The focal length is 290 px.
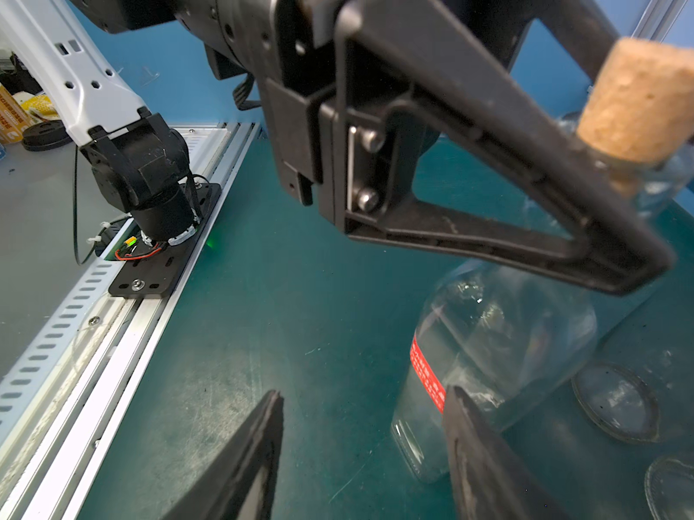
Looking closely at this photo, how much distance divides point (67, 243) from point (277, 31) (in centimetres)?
51.6

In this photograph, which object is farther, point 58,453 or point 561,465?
point 58,453

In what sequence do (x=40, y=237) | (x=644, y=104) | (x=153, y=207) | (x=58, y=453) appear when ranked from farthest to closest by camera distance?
(x=40, y=237) > (x=153, y=207) > (x=58, y=453) > (x=644, y=104)

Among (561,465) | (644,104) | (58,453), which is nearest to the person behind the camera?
(644,104)

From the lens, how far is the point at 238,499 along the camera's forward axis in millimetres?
68

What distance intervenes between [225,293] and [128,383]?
0.393 ft

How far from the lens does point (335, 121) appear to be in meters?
0.077

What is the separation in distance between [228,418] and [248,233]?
232mm

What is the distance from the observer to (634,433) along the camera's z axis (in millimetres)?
259

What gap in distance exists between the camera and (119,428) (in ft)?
0.910

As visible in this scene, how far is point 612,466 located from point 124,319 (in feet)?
1.640

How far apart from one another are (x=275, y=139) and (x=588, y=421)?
0.348 m

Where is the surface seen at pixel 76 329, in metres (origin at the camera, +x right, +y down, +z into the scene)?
(-0.299, 0.071, 0.339)

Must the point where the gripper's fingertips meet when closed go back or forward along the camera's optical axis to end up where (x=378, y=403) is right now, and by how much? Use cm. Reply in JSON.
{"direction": "forward", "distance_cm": 18.5}

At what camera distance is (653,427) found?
262 millimetres

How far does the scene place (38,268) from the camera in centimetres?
39.4

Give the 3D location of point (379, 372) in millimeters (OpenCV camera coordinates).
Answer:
(34, 106, 301)

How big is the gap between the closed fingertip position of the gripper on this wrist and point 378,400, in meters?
0.205

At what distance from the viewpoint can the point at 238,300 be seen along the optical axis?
360 mm

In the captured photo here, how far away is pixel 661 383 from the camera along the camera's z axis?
285 millimetres

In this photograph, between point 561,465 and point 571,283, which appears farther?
point 561,465

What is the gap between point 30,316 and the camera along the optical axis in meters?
0.350

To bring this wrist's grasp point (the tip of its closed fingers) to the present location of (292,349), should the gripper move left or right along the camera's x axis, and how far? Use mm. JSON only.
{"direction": "left", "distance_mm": 62}

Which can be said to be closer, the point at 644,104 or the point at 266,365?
the point at 644,104

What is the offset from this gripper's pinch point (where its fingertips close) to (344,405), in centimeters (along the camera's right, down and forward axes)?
(-0.6, 8.1, 18.5)

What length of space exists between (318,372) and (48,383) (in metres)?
0.262

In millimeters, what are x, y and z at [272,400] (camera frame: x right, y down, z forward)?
(-22, 39, 91)
